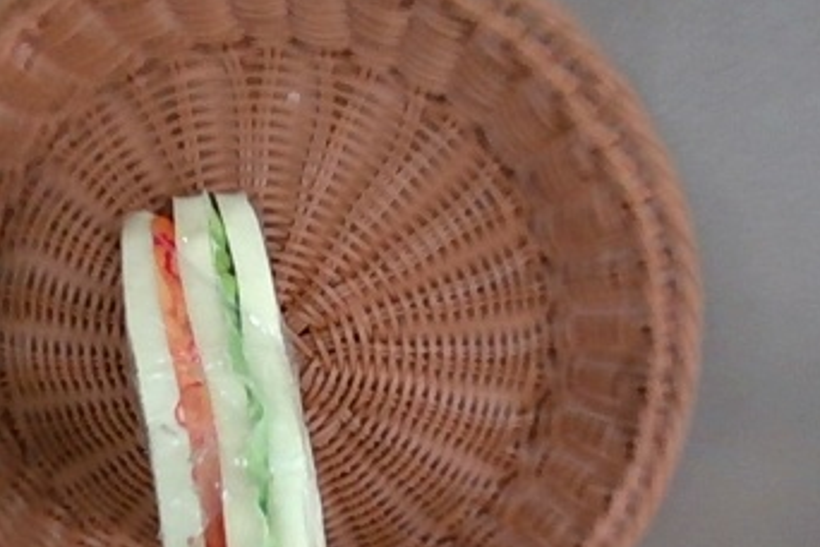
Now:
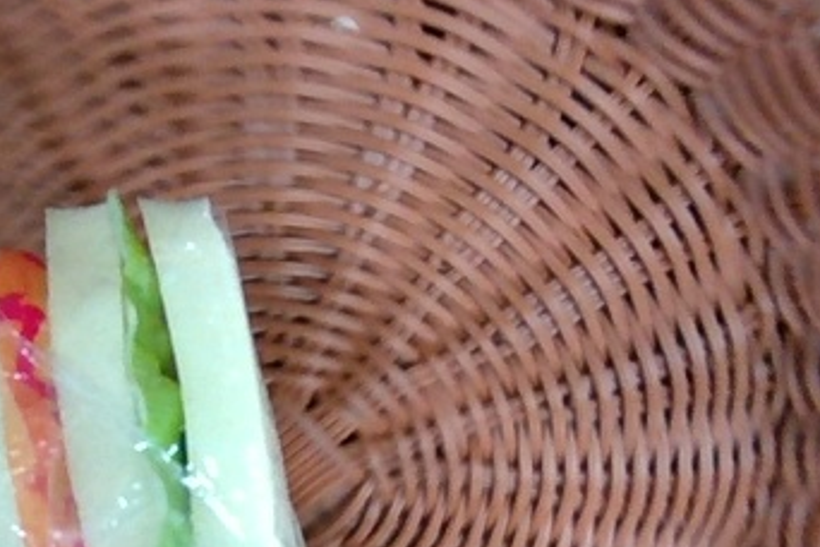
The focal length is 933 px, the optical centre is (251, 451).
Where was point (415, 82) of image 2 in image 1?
[332, 127]
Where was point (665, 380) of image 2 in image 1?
[480, 289]
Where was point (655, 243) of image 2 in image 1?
[467, 212]
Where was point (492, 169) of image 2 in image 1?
[376, 172]
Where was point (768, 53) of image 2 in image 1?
[509, 106]
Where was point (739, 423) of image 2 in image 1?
[526, 315]
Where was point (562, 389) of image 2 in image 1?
[422, 296]
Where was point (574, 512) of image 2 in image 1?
[436, 371]
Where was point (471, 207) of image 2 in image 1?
[365, 194]
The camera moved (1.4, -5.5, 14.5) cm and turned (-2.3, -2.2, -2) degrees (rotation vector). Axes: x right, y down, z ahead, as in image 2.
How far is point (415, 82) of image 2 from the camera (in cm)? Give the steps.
In image 1: (332, 127)
Lens distortion: small
Corrected for the turn = (332, 127) rotated by (2.3, 2.2, 2) degrees = (382, 87)
Disparity in x = 382 - 415 = -33 px
Pixels from centre = 382 - 251 = 131 px
Depth = (focal length × move right - pixels from centre × move ahead) / disparity = (933 × 1.4 - 131 × 14.5) / (-33) = (1306.2 - 1899.5) / (-33) = -593.3 / (-33) = 18.0 cm
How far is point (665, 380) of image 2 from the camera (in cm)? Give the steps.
In image 1: (480, 289)
Lens distortion: small
Corrected for the turn = (480, 289) rotated by (2.3, 2.2, 2) degrees = (527, 257)
Disparity in x = 527 - 665 = -138 px
Pixels from centre = 527 - 251 = 276 px
Depth = (focal length × move right - pixels from centre × move ahead) / disparity = (933 × 1.4 - 276 × 14.5) / (-138) = (1306.2 - 4002) / (-138) = -2695.8 / (-138) = 19.5 cm
